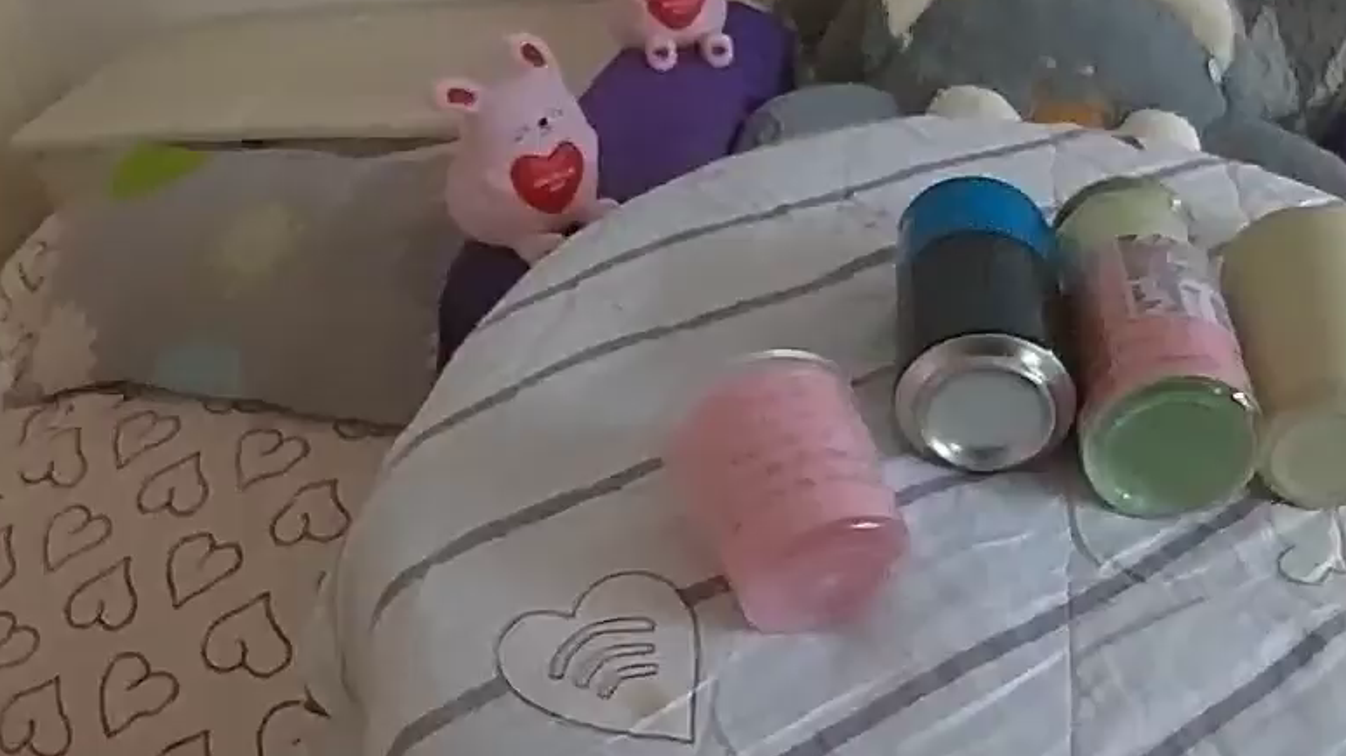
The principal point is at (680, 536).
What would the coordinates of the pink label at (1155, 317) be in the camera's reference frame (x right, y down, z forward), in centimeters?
(16.9, -6.9, 33.9)
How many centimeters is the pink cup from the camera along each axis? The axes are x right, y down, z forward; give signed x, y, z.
(3.1, -1.7, 31.6)
